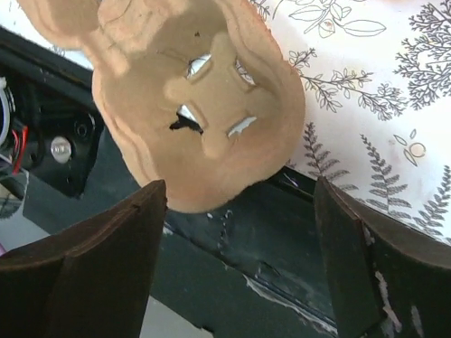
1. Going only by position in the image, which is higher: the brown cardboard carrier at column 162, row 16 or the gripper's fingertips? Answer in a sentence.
The brown cardboard carrier at column 162, row 16 is higher in the image.
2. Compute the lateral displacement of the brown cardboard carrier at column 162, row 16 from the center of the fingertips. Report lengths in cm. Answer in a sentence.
The lateral offset of the brown cardboard carrier from the gripper fingertips is 3.9 cm left.
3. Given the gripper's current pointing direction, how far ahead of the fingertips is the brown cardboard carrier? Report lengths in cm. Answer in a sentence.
Along the gripper's pointing direction, the brown cardboard carrier lies ahead of the fingertips by 8.0 cm.
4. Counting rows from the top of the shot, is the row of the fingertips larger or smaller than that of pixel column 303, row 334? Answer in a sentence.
The row number is smaller for the fingertips.
